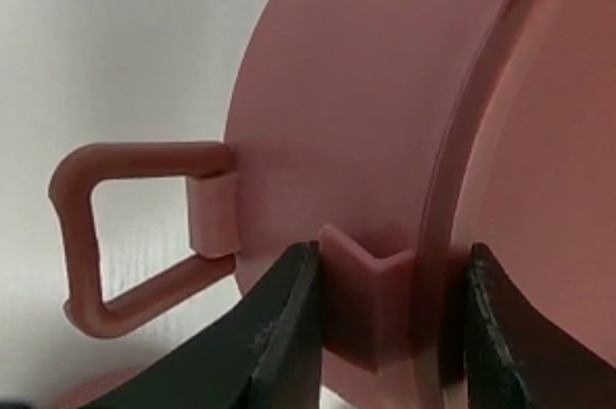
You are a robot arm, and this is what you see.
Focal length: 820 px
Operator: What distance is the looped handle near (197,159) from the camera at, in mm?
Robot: The looped handle near (197,159) has a depth from the camera of 163 millimeters.
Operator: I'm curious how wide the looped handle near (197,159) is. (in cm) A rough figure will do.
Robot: From the image, the width of the looped handle near (197,159) is estimated at 3 centimeters.
